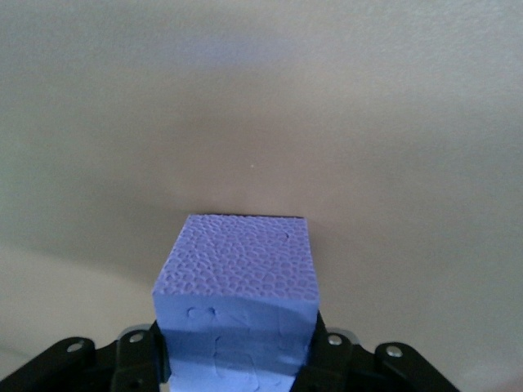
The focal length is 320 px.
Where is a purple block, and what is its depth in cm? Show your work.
Location: (237, 297)
Edges: (154, 303), (318, 303)
Size in pixels = 318 − 154 = 164 px
Physical size ≈ 5.6 cm
Distance = focal length × physical size ÷ size in pixels = 320 × 5.6 ÷ 164 = 10.9 cm
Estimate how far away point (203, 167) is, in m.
0.149
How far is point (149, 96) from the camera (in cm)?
13.5
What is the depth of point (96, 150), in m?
0.151
